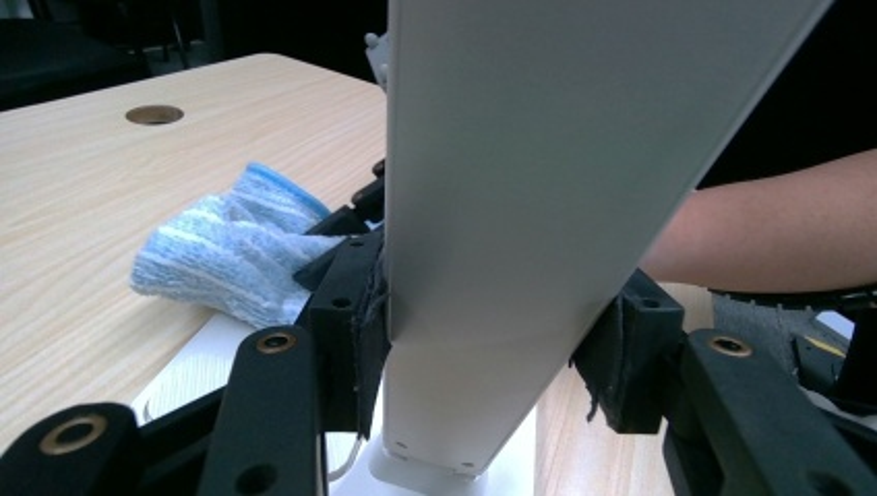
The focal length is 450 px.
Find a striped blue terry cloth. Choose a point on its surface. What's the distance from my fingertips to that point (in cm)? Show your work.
Where the fingertips would meet: pixel (476, 278), depth ≈ 11.4 cm
Striped blue terry cloth: pixel (220, 259), depth ≈ 21.6 cm
Ahead = object depth - fingertip depth = 21.6 - 11.4 = 10.2 cm
Right of the fingertips ≈ -11.5 cm
Down from the fingertips ≈ -0.2 cm
Total distance = sqrt(ahead^2 + right^2 + down^2) = sqrt(10.2^2 + (-11.5)^2 + (-0.2)^2) = 15.4 cm
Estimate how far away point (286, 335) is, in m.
0.07
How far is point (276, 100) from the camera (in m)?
0.50
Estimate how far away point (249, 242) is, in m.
0.22
